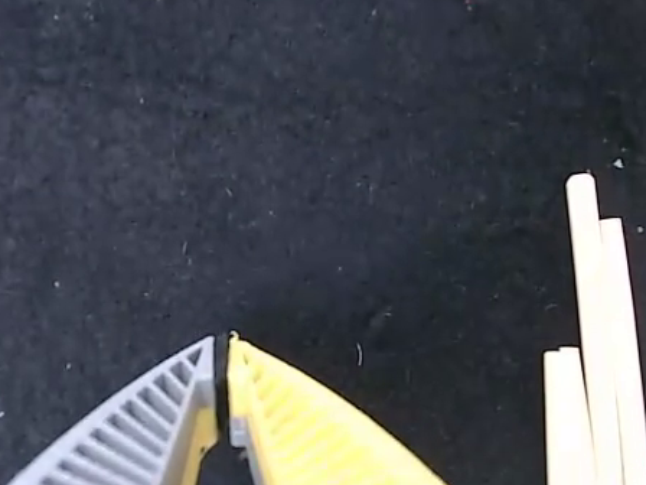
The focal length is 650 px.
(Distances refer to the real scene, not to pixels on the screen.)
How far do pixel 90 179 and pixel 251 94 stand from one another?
0.04 meters

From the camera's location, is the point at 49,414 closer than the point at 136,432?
No

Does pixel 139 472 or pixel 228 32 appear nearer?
pixel 139 472

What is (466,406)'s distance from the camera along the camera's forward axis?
0.479ft

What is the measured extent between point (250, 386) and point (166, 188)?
0.172 feet

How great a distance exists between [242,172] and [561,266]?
7.5cm

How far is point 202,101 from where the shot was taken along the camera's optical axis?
5.83 inches

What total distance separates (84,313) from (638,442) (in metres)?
0.12

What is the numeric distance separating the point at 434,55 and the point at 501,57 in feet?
0.05

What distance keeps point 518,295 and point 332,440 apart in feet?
0.23

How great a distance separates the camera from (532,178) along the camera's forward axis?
0.15m

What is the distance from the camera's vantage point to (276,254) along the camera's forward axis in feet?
0.48

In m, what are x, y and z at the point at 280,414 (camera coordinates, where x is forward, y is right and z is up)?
(0.108, -0.007, -0.029)

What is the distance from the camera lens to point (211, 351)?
0.415 ft

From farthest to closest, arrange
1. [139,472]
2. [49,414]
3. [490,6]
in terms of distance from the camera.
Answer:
[490,6], [49,414], [139,472]

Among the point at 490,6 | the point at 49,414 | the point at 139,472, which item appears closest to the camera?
the point at 139,472

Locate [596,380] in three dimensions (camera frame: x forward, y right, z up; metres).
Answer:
(0.147, 0.060, -0.030)

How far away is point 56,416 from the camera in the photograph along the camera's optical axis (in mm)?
135

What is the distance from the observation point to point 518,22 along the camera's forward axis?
15.9 cm

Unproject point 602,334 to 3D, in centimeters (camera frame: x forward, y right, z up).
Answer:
(14.9, 6.2, -2.0)

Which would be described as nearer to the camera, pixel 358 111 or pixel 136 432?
pixel 136 432

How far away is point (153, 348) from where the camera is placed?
5.49 inches

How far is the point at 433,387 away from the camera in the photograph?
146mm
